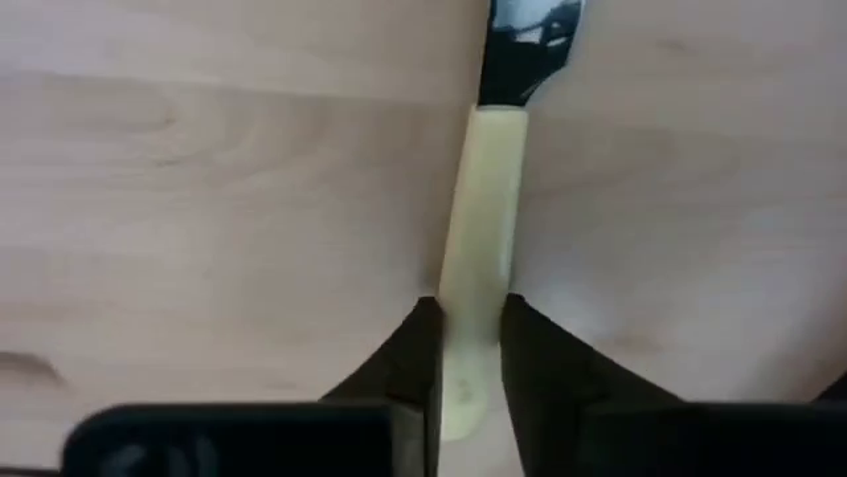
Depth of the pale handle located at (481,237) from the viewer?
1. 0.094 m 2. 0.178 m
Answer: 1. 0.094 m
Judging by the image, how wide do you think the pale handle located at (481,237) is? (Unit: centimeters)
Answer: 1.6 cm
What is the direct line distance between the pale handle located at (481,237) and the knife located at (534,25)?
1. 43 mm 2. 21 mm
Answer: 1. 43 mm
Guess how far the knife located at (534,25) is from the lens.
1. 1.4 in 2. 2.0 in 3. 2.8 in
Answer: 3. 2.8 in
